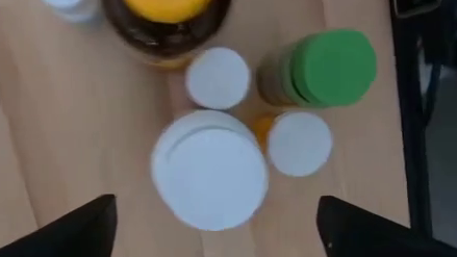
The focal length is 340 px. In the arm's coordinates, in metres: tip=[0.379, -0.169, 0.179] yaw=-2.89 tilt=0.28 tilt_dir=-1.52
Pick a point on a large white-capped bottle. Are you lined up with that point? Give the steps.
Large white-capped bottle: at (210, 169)
Going straight down, the gripper lands at: (207, 186)
Offset right in the image ≈ 0.001 m
Offset up in the image ≈ 0.009 m
Image right, in the arm's axes = (cos(yaw), sin(yaw)) = (cos(-2.89), sin(-2.89)) = (-0.969, -0.249)
Image up, in the arm's axes = (-sin(yaw), cos(yaw)) = (0.249, -0.969)
Move = offset right × image right + offset up × image up = 0.001 × (-0.969, -0.249) + 0.009 × (0.249, -0.969) = (0.001, -0.009) m
Target = tip + move = (0.379, -0.169) + (0.001, -0.009) = (0.380, -0.178) m
Distance to move = √(0.001² + (-0.009)²) = 0.009 m
Lined up (within 0.02 m)? 0.009 < 0.02, so yes
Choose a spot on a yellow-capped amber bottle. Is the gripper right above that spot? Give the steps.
Yellow-capped amber bottle: at (164, 1)
Going straight down, the gripper lands at: (207, 186)
Offset right in the image ≈ -0.020 m
Offset up in the image ≈ 0.085 m
Image right, in the arm's axes = (cos(yaw), sin(yaw)) = (cos(-2.89), sin(-2.89)) = (-0.969, -0.249)
Image up, in the arm's axes = (-sin(yaw), cos(yaw)) = (0.249, -0.969)
Move = offset right × image right + offset up × image up = -0.020 × (-0.969, -0.249) + 0.085 × (0.249, -0.969) = (0.041, -0.077) m
Target = tip + move = (0.379, -0.169) + (0.041, -0.077) = (0.420, -0.246) m
Distance to move = √(0.041² + (-0.077)²) = 0.087 m
Lined up (within 0.02 m)? 0.087 ≥ 0.02, so no
